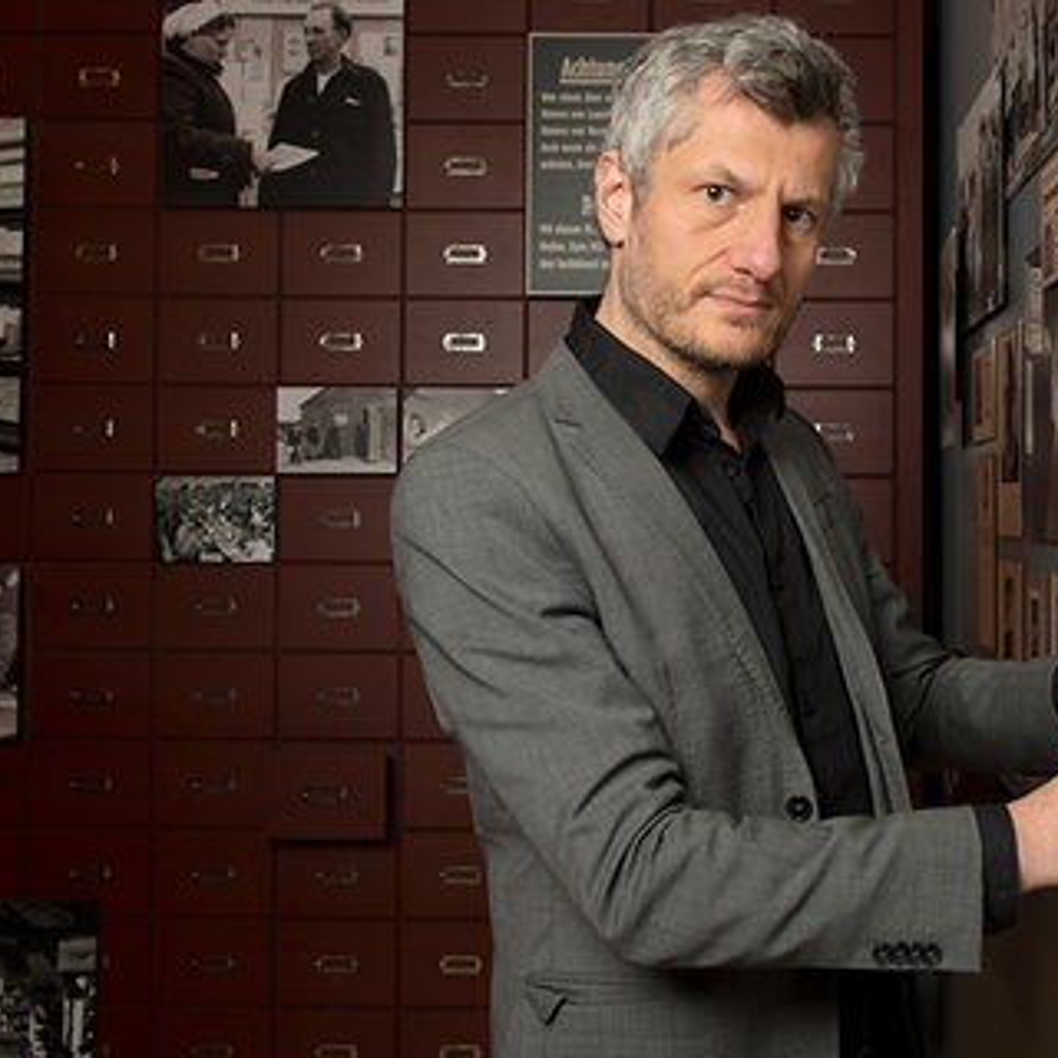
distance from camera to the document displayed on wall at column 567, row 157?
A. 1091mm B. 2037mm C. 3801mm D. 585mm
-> C
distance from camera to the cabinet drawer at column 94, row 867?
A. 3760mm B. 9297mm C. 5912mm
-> A
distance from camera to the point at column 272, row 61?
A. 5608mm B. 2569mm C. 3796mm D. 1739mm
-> C
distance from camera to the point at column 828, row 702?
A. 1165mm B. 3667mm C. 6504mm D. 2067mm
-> D
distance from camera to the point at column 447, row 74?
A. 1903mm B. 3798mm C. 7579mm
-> B
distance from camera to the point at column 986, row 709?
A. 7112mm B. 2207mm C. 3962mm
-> B
